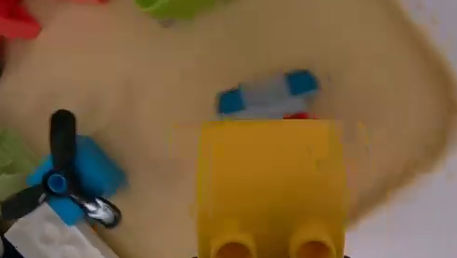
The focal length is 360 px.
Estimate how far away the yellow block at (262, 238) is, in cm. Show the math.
Real size ≈ 3.1 cm
Edge pixels: (199, 238), (344, 238)
Apparent size = 344 - 199 = 145 px
Depth = focal length · real size / apparent size = 360 · 3.1 / 145 = 7.7 cm
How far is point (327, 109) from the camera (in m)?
0.175
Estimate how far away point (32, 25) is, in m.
0.185
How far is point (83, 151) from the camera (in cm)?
17.1
